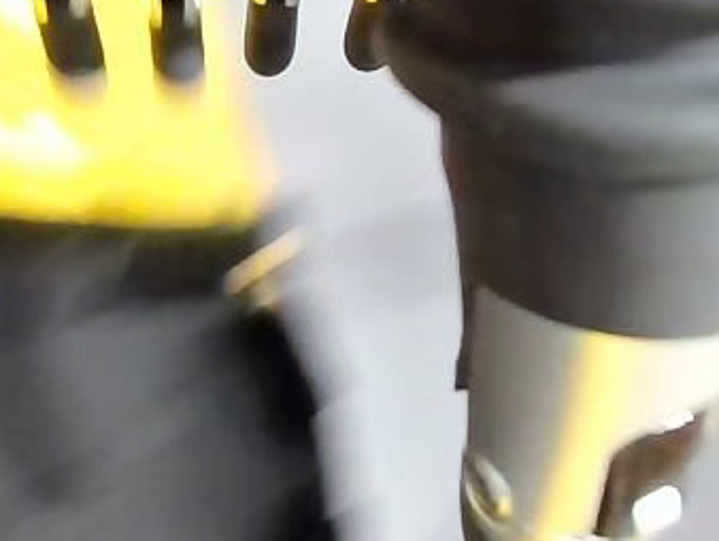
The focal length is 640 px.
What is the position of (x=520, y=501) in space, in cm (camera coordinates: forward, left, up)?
(8.4, -1.9, -2.8)

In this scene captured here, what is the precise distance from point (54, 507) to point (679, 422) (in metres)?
0.14

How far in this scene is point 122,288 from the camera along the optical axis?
0.19 m

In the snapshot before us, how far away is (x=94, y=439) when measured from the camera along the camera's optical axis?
169 mm

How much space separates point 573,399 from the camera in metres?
0.07

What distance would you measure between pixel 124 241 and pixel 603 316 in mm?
150

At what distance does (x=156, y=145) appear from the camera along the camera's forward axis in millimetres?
225

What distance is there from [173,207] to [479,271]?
164 mm

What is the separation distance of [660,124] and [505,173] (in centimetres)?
1.3

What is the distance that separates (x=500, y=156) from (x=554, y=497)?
43mm

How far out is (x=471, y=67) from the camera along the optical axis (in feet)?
0.19

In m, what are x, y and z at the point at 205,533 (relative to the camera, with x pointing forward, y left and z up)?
(0.179, 0.043, -0.073)

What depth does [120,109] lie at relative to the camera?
0.715 feet

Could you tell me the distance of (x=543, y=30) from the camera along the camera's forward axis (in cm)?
5.4

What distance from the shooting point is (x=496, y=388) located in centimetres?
7.8

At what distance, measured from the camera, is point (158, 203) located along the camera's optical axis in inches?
8.29

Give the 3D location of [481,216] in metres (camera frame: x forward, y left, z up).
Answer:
(0.068, -0.012, 0.006)
